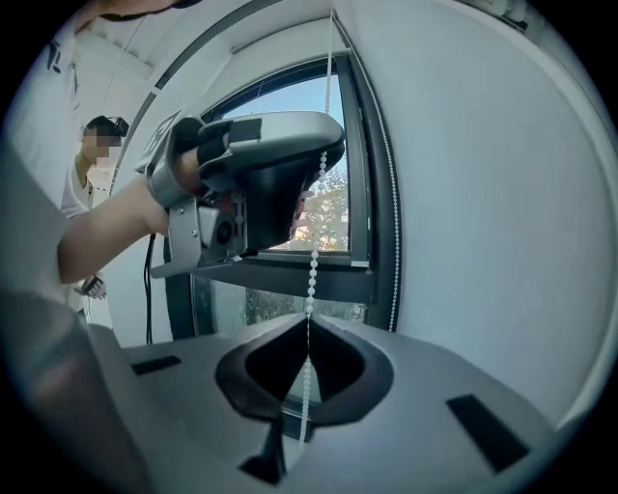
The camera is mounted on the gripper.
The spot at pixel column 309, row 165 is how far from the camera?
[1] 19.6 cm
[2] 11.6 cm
2
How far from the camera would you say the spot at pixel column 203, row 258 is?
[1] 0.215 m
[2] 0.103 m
2
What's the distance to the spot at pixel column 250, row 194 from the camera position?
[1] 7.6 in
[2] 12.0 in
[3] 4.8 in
3
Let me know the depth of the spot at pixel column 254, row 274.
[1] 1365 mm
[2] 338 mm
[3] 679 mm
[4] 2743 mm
2
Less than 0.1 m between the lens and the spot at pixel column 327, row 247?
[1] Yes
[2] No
2
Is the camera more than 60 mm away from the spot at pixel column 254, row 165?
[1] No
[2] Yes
2
